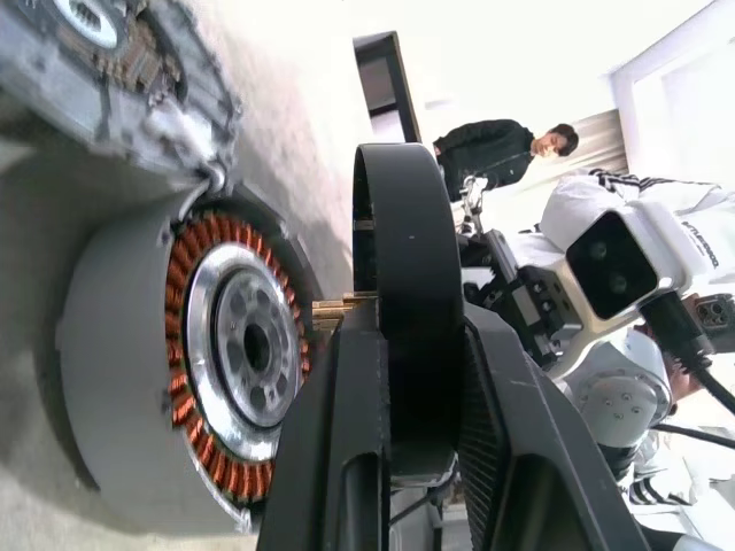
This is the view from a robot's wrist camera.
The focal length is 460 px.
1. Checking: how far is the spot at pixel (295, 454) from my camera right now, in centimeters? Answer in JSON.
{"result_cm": 6.1}
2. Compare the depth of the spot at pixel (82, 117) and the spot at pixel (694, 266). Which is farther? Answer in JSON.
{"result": "spot at pixel (694, 266)"}
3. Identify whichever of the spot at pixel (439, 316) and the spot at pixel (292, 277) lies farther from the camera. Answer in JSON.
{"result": "spot at pixel (292, 277)"}
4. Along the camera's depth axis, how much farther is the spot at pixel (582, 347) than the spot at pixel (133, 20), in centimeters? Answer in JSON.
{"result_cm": 9.9}
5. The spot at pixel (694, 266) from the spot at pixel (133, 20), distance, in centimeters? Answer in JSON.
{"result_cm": 22.2}
